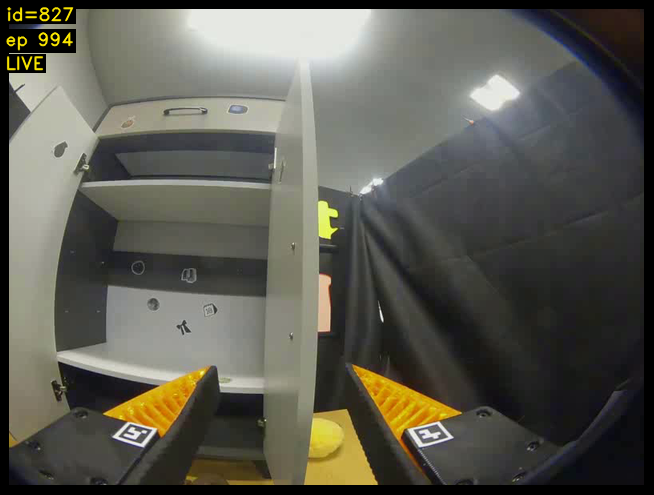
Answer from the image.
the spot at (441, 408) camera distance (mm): 84
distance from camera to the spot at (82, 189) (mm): 382
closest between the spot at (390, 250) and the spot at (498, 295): spot at (498, 295)
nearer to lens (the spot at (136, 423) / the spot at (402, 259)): spot at (136, 423)
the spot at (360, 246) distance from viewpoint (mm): 1473
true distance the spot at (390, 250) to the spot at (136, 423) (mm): 1295
